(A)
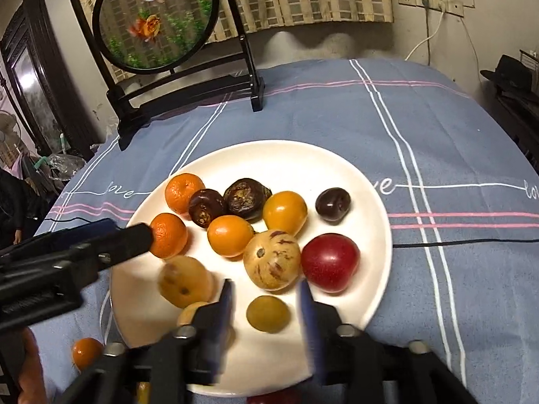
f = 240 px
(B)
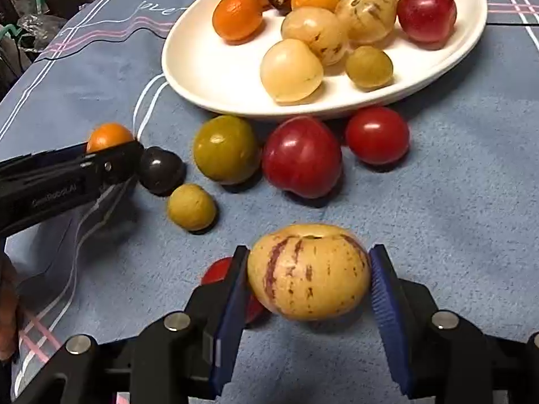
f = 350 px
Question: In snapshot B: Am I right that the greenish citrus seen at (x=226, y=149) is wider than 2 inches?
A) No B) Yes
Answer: A

